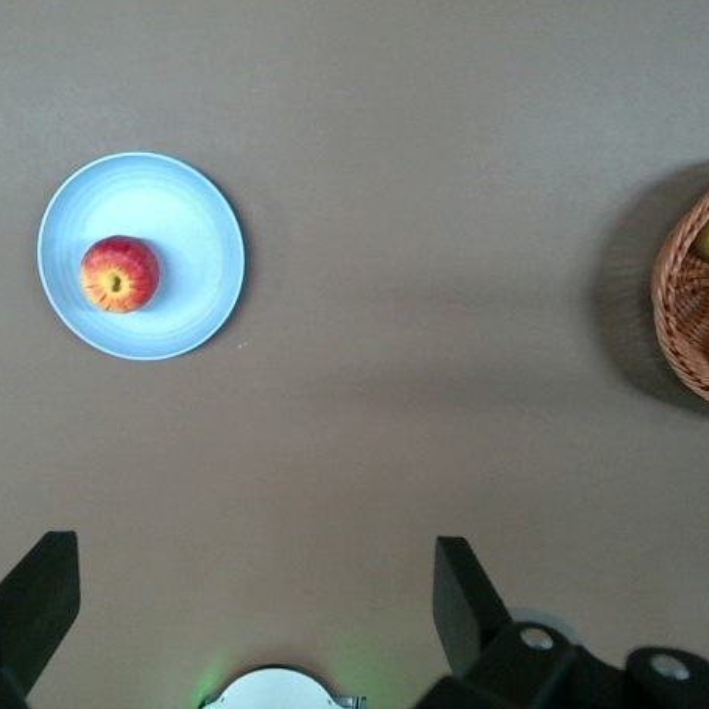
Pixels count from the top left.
State the gripper-frame displacement from the fingertips to the apple.

left 148 mm / up 90 mm / forward 383 mm

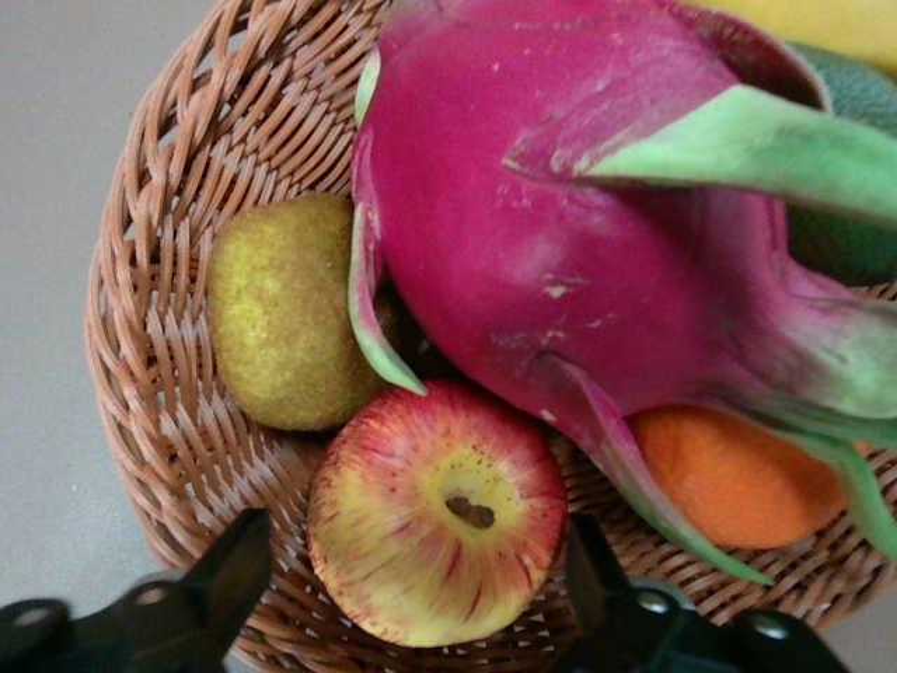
State the gripper-frame displacement from the fingertips to the small orange fruit at pixel column 729, row 470.

right 83 mm / up 30 mm / back 19 mm

